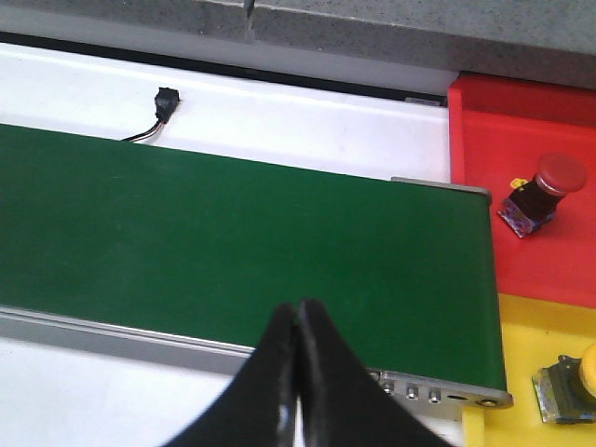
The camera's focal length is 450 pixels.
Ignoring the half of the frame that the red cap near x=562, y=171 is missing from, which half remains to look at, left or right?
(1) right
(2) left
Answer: (1)
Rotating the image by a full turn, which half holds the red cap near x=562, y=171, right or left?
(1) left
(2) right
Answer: (2)
